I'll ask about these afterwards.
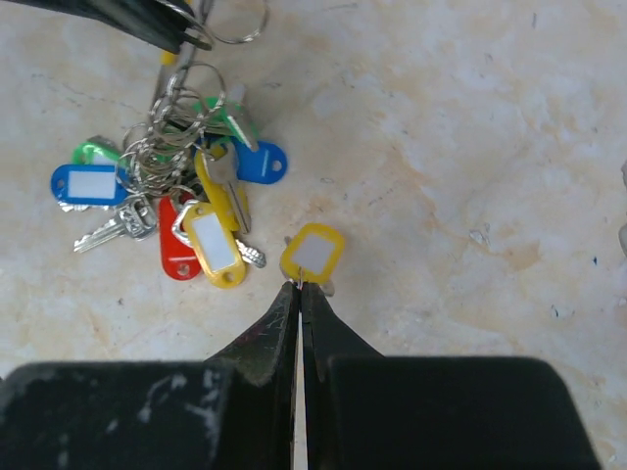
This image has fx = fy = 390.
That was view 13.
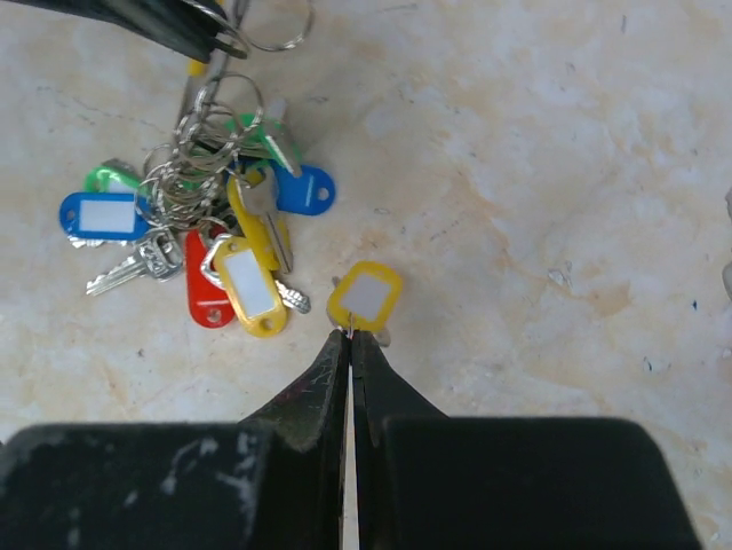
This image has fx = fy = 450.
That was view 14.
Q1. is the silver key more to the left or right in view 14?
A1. left

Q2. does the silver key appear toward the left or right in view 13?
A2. left

